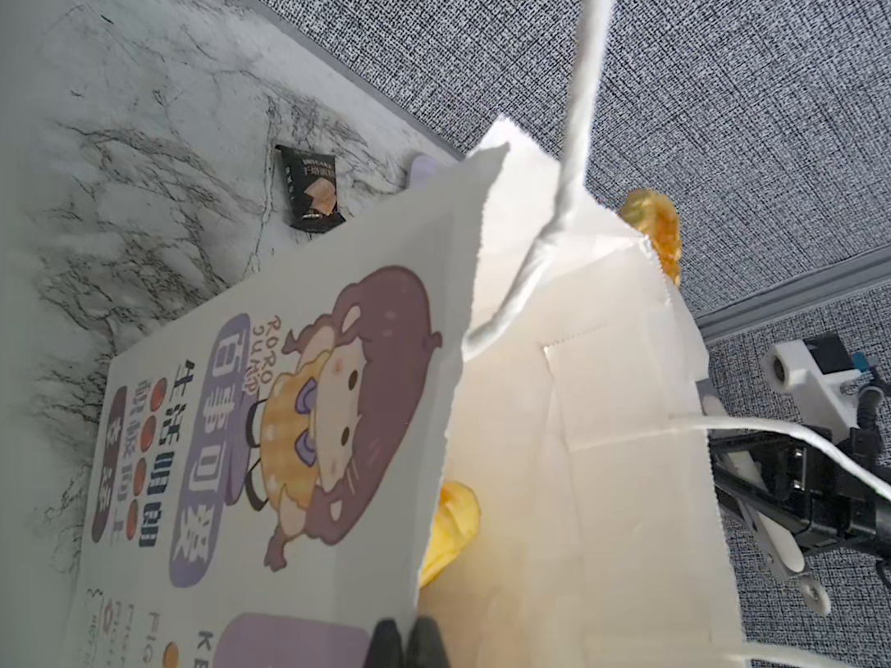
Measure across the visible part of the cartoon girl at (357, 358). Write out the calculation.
True span ≈ 7.0 cm
Edge pixels: (277, 523), (402, 267)
Span in pixels = √((402 - 277)² + (523 - 267)²) = 285 px
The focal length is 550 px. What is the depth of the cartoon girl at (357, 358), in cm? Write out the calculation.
Distance = focal length × true span / span in pixels = 550 × 7.0 / 285 = 13.5 cm
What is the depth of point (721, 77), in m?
0.571
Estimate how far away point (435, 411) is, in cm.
10.2
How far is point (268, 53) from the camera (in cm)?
49.5
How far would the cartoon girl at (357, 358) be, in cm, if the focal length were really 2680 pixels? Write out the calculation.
Distance = focal length × true span / span in pixels = 2680 × 7.0 / 285 = 65.8 cm
